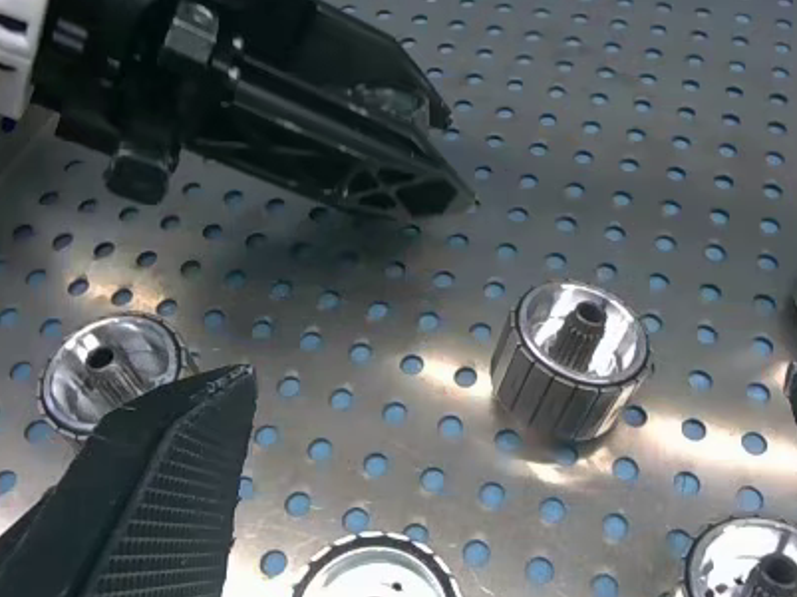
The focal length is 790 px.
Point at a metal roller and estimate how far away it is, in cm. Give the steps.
Location: (573, 355)
Endpoints: (523, 426), (610, 295)
Apparent size = √((610 − 523)² + (426 − 295)²) = 157 px
Actual size ≈ 4.1 cm
Depth = focal length × actual size / apparent size = 790 × 4.1 / 157 = 20.6 cm
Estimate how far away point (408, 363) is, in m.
0.226
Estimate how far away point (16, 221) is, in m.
0.259
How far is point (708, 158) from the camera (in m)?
0.272
